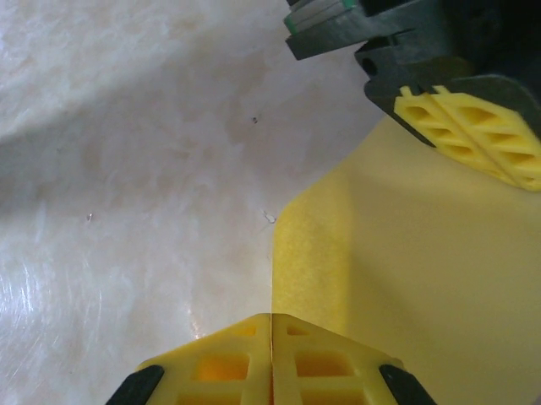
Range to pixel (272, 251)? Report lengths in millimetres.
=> Roughly 141 mm
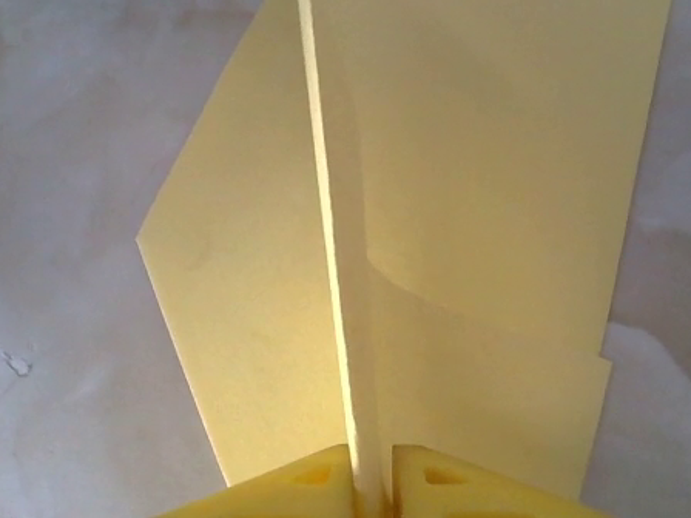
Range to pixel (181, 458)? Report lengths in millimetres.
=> Roughly 115 mm
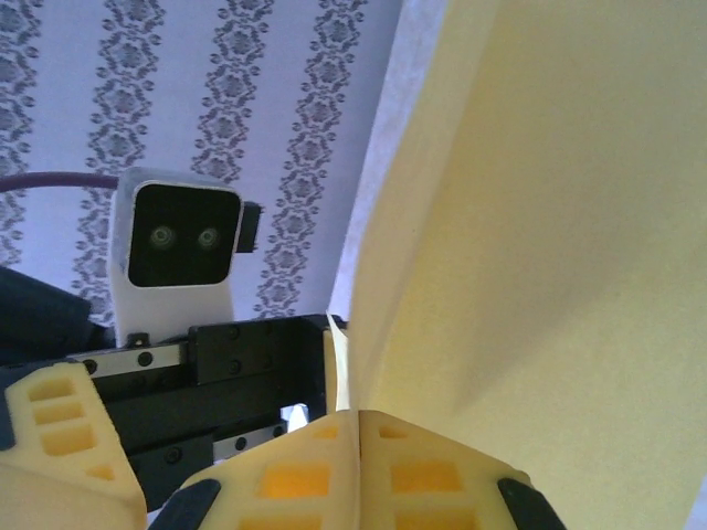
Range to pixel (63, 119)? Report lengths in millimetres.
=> Roughly 569 mm
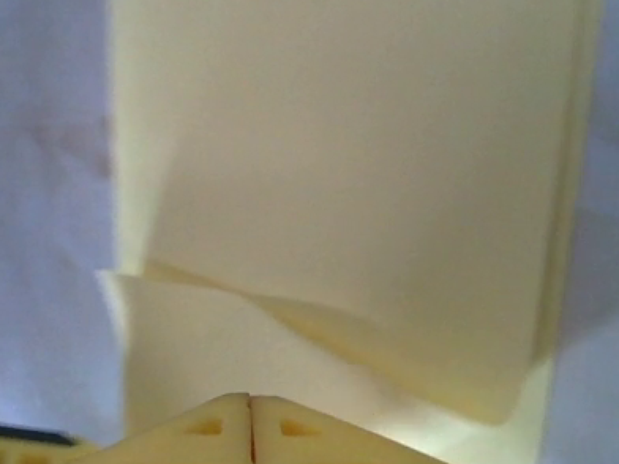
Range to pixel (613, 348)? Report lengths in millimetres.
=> Roughly 88 mm
